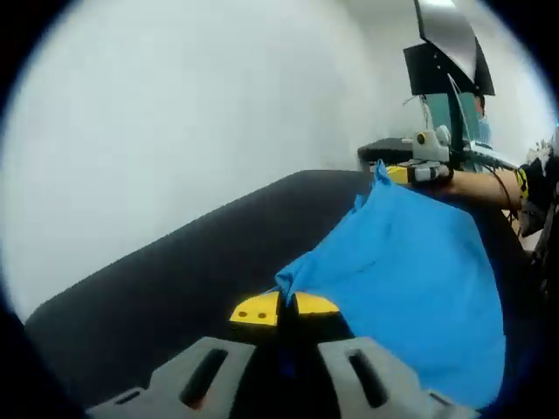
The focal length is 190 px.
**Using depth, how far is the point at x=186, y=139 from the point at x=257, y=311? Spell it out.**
forty-three centimetres

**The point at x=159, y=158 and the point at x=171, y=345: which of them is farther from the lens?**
the point at x=159, y=158

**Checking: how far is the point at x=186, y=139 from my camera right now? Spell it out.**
thirty-eight centimetres

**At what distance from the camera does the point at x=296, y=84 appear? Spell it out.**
sixty-two centimetres

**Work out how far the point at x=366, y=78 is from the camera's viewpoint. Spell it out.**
one hundred twenty-two centimetres

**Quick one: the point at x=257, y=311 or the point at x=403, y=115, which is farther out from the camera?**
the point at x=403, y=115

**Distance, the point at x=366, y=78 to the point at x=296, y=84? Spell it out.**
one hundred twelve centimetres

